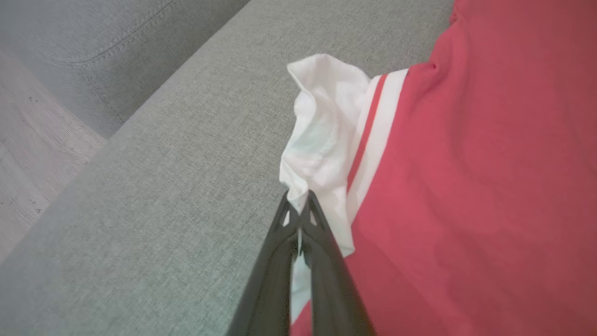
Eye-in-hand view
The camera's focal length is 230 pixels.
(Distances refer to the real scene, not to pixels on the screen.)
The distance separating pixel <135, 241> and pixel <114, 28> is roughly 25.6 centimeters.
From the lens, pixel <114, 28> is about 24.2 centimeters away.
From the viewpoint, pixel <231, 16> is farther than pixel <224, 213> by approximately 17.3 centimeters.
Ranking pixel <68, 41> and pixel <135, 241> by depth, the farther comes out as pixel <68, 41>.
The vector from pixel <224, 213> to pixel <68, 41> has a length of 29.6 centimeters.
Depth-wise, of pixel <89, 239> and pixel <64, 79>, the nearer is pixel <89, 239>.
